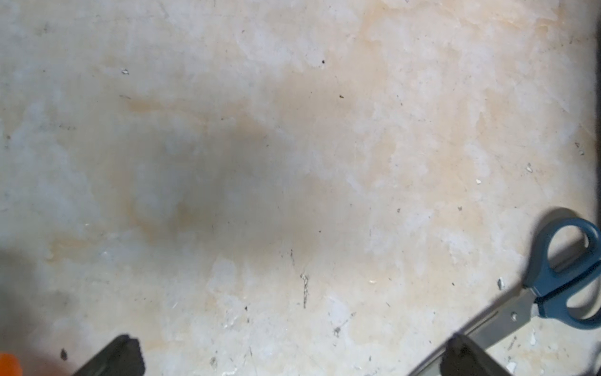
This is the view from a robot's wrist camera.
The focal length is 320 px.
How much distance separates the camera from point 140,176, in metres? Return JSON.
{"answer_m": 0.158}
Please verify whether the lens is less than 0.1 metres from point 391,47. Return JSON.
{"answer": false}
